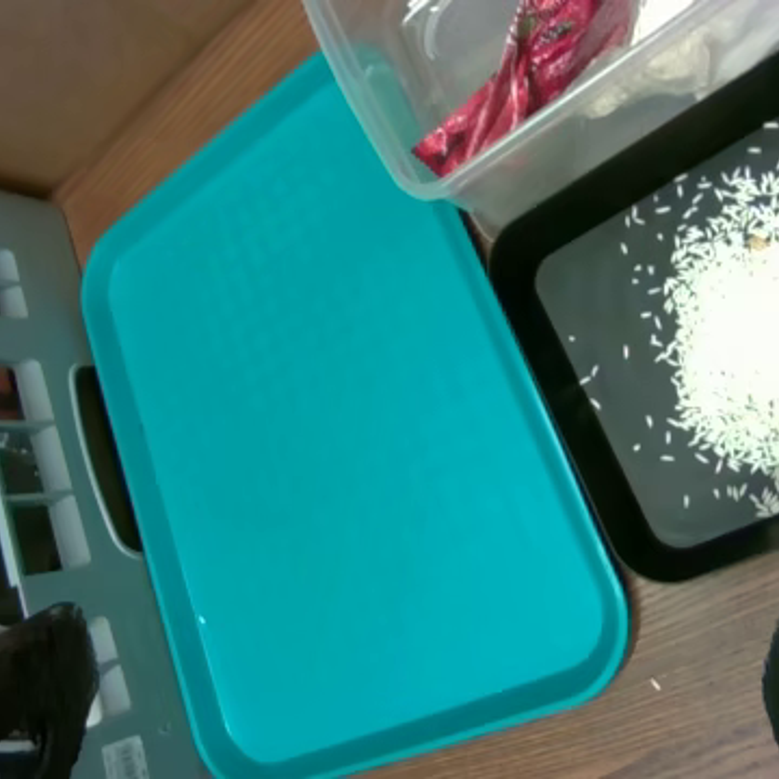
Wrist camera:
Q1. Do we move right or left to line up with the teal tray near (x=392, y=598)?
A1. left

Q2. Forward distance along the gripper's axis, fingertips to the teal tray near (x=392, y=598) in cm?
A2. roughly 24.8 centimetres

Q3. What direction, left or right, puts the gripper in line with the red wrapper?
A3. right

Q4. From where this photo was taken, how far away is the red wrapper in cm?
A4. roughly 32.2 centimetres

Q5. How far must the jaws travel forward to reach the level of the black tray near (x=570, y=228) in cm?
A5. roughly 29.3 centimetres

Q6. Is the pointing axis of your fingers within 3 centimetres of the black tray near (x=570, y=228)?
A6. no

